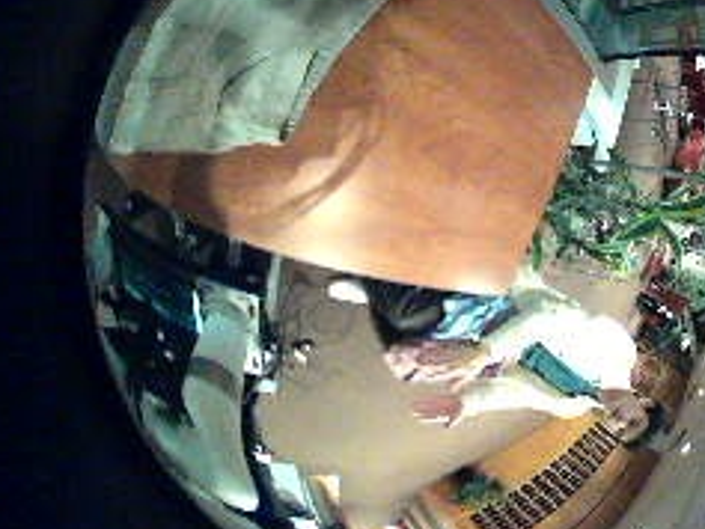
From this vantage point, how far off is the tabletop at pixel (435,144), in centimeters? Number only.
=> 27.9
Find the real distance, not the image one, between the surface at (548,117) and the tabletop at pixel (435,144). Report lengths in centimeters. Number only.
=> 25.6
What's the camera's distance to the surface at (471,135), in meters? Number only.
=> 0.271
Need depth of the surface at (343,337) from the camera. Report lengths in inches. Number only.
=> 55.8
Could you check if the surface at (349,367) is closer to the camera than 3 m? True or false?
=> true
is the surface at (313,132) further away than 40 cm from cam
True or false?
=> false
